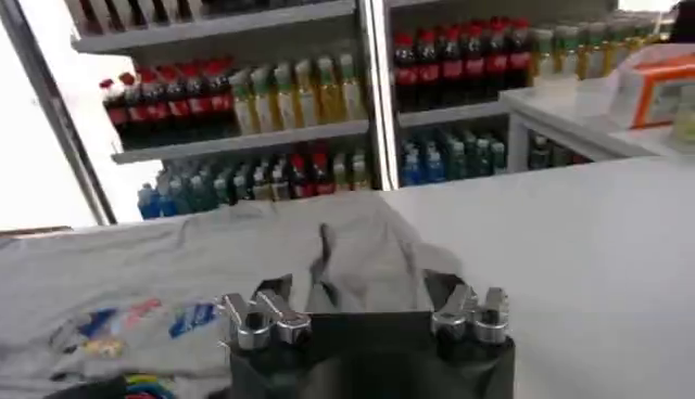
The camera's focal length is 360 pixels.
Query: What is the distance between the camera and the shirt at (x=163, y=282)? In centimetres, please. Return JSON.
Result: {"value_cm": 34.8}
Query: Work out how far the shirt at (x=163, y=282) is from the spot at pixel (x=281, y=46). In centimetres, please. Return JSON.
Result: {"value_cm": 125.5}
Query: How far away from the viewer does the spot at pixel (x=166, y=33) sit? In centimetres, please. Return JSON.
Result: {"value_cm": 107.5}
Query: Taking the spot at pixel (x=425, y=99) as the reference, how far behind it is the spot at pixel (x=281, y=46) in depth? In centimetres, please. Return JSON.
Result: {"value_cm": 21.9}
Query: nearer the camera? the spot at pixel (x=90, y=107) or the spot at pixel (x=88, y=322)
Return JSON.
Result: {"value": "spot at pixel (x=88, y=322)"}
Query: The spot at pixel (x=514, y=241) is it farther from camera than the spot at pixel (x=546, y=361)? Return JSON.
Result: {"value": true}
